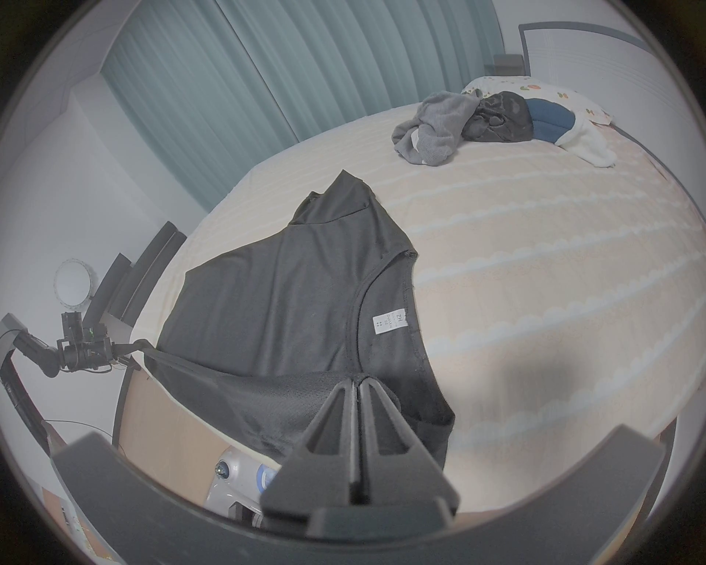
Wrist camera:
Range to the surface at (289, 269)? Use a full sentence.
The depth of the surface at (289, 269) is 0.282 m.
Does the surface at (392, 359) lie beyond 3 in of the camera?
Yes
